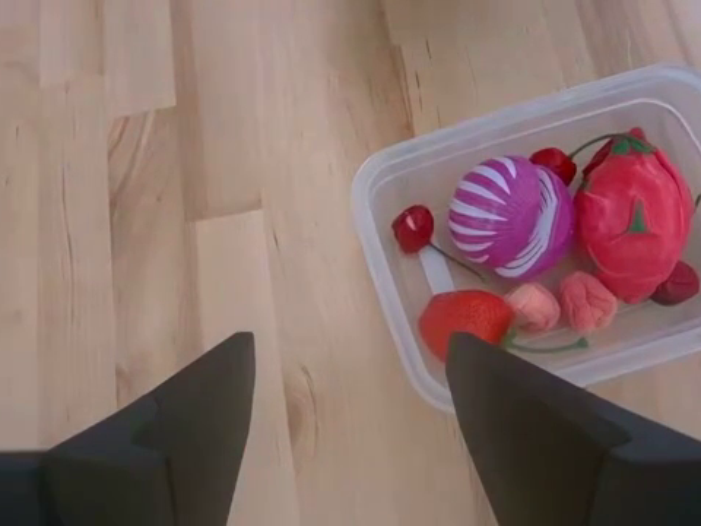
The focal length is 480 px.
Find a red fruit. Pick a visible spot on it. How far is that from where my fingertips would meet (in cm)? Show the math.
Where the fingertips would meet: at (359, 347), depth ≈ 10.9 cm
Red fruit: at (412, 225), depth ≈ 24.2 cm
Forward = object depth − fingertip depth = 24.2 − 10.9 = 13.3 cm
Right of the fingertips ≈ 4.0 cm
Down from the fingertips ≈ -3.9 cm
Distance = √(forward² + right² + down²) = √(13.3² + 4.0² + (-3.9)²) = 14.4 cm
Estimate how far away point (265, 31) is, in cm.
30.2
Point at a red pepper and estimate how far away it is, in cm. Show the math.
Location: (633, 199)
Edge pixels: (584, 170), (676, 262)
Size in pixels = √((676 − 584)² + (262 − 170)²) = 130 px
Actual size ≈ 5.8 cm
Distance = focal length × actual size / size in pixels = 480 × 5.8 / 130 = 21.4 cm
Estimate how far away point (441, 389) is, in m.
0.239
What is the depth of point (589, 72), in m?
0.273
